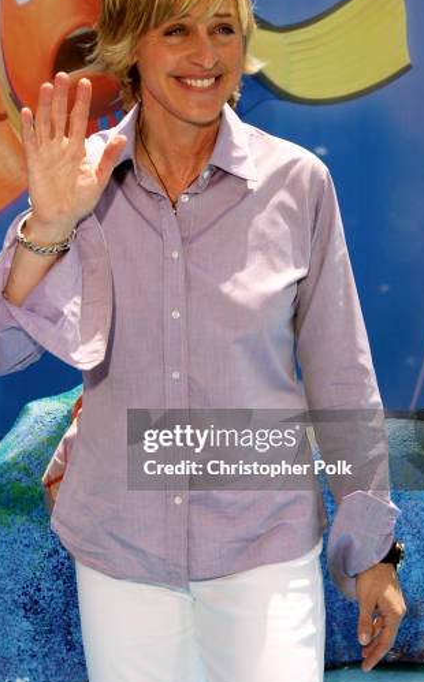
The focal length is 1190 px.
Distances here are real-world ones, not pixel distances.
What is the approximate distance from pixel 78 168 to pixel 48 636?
6.47 feet

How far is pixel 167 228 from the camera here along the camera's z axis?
5.78ft

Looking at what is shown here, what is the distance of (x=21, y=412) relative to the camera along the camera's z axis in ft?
11.3

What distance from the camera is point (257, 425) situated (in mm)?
1751

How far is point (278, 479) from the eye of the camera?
5.79ft

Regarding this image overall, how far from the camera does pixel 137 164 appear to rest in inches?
72.1

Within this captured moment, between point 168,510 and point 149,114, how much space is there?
62 cm

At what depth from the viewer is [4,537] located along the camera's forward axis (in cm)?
334

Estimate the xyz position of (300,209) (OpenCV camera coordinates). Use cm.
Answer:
(13, -20, 179)

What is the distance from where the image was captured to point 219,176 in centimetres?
182

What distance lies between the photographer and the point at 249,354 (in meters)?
1.74

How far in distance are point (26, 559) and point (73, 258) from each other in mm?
1782

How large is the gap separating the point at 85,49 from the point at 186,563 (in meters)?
2.13

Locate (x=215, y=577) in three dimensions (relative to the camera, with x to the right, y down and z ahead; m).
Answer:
(0.00, 0.34, 1.73)

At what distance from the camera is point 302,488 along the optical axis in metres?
1.77

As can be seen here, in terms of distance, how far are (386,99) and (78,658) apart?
1.86 m

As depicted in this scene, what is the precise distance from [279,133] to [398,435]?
3.17 feet

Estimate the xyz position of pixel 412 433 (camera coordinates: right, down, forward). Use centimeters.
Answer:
(60, 28, 357)

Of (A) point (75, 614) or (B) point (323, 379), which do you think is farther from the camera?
(A) point (75, 614)

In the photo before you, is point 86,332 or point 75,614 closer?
point 86,332

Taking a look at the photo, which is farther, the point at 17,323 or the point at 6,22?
the point at 6,22
